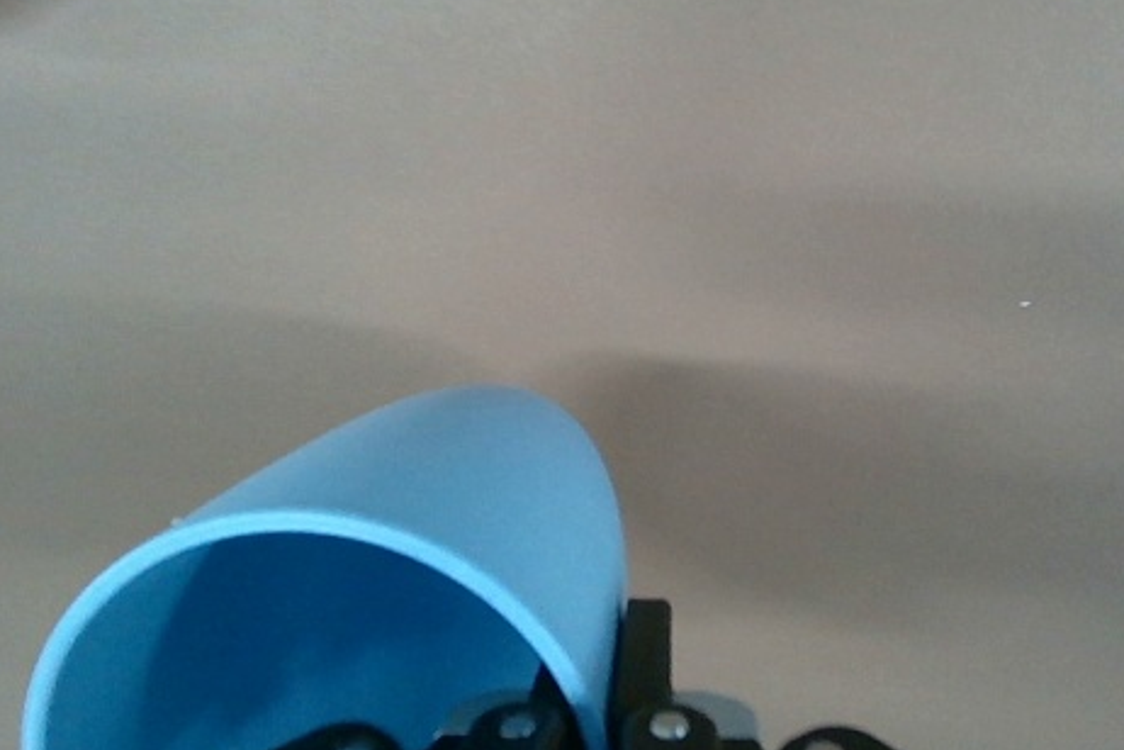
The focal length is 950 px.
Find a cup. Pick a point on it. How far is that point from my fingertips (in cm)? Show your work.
Where the fingertips would meet: at (620, 658), depth: about 16.4 cm
Cup: at (424, 556), depth: about 11.8 cm
Forward = object depth - fingertip depth = 11.8 - 16.4 = -4.6 cm
Right of the fingertips: about -2.2 cm
Down from the fingertips: about -3.0 cm
Total distance = sqrt(forward^2 + right^2 + down^2) = sqrt((-4.6)^2 + (-2.2)^2 + (-3.0)^2) = 5.9 cm
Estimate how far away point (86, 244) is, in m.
0.279
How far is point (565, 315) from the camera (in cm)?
28.0
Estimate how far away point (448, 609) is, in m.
0.217
